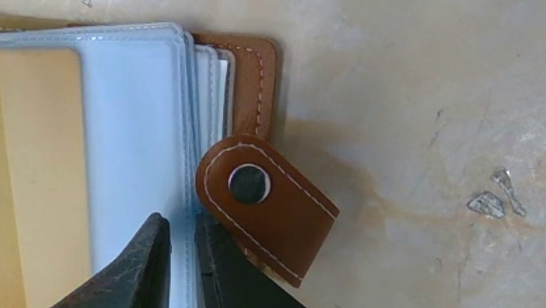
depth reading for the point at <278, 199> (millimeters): 132
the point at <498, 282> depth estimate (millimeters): 146
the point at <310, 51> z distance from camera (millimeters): 142
